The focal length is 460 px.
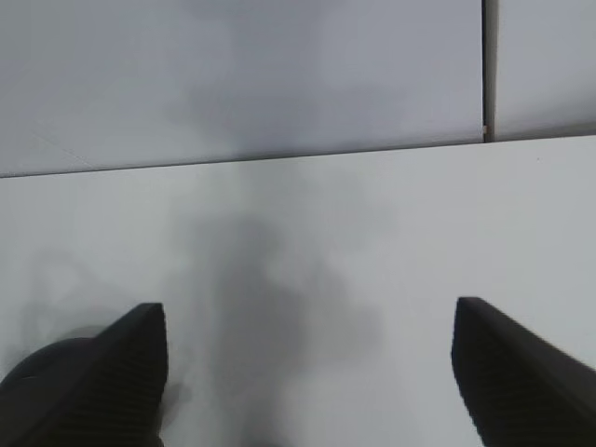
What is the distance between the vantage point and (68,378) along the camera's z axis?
82mm

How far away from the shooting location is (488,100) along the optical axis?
0.458m

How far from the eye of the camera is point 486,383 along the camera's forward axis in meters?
0.101

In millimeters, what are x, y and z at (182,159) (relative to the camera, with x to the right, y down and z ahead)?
(-143, -59, 576)

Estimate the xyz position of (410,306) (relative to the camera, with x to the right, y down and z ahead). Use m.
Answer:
(0.099, 0.088, 0.413)

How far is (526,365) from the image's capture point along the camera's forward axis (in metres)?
0.085

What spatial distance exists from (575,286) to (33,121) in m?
0.560

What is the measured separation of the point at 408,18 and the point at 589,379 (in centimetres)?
34.7

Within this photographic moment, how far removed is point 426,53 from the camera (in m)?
0.406

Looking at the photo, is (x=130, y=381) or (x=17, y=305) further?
(x=17, y=305)

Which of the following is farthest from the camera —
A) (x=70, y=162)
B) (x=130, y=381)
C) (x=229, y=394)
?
(x=70, y=162)

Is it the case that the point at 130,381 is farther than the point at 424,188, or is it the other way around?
the point at 424,188

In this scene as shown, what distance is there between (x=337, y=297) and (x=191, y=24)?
26.9 centimetres

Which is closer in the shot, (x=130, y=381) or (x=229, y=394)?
(x=130, y=381)

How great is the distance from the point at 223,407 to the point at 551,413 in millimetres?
379

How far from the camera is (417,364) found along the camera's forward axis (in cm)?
39.0

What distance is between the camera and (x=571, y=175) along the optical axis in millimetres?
438

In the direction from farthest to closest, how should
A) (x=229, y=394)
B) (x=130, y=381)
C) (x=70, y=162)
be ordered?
(x=70, y=162), (x=229, y=394), (x=130, y=381)

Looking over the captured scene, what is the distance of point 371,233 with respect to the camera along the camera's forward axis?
455mm

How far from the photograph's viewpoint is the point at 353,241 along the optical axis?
1.494ft

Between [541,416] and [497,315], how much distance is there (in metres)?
0.027

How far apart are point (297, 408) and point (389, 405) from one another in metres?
0.077

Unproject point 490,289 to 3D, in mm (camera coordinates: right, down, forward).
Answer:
(166, 70, 405)
